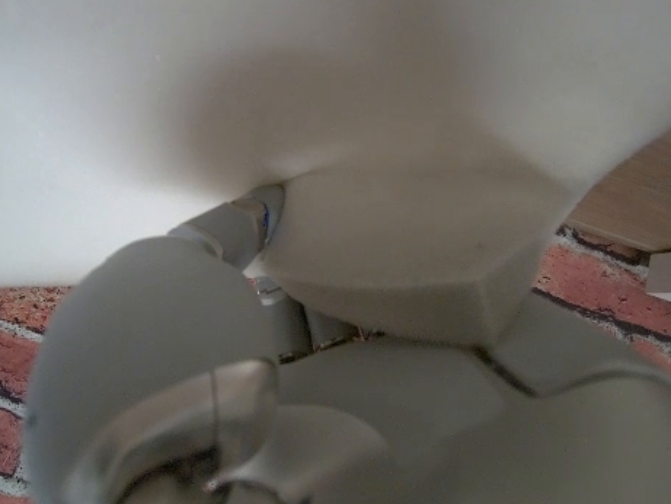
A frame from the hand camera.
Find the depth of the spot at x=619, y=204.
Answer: 34.5 cm
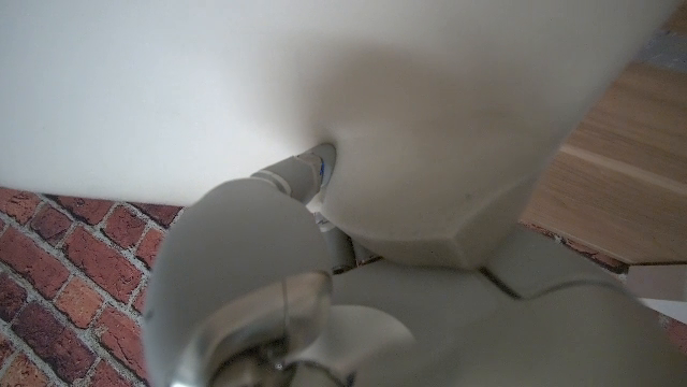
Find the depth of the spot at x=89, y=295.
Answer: 43.1 cm
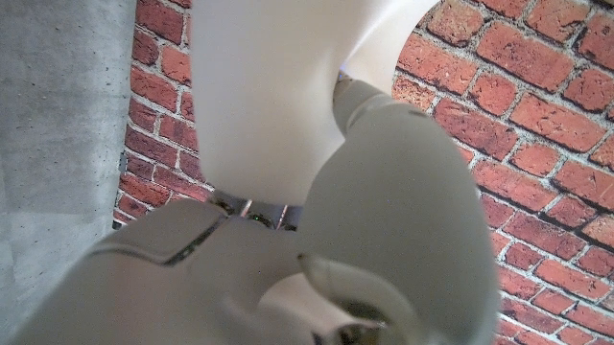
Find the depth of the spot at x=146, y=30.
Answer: 45.9 cm
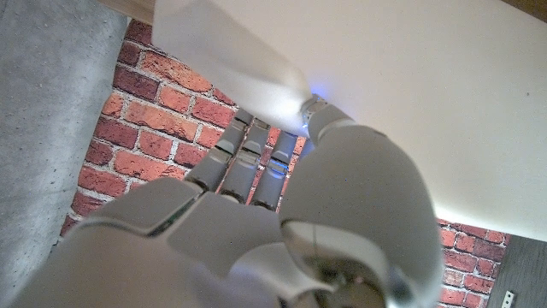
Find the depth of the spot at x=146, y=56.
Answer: 54.0 cm
